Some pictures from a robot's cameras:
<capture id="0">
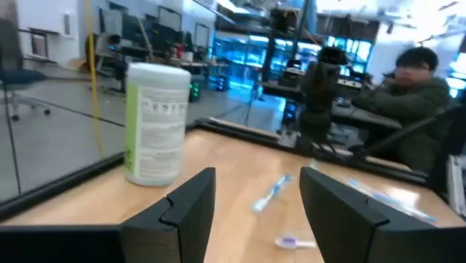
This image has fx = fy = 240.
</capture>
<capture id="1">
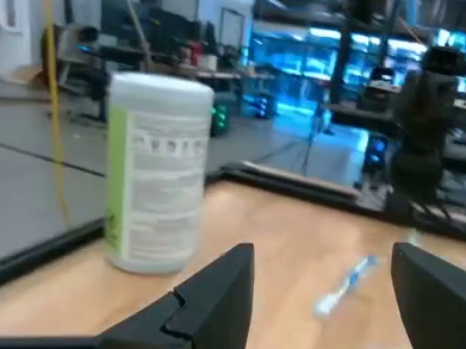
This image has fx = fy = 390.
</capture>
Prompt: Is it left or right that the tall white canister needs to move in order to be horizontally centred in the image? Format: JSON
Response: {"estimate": "right"}

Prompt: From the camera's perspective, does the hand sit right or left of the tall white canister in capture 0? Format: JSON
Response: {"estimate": "right"}

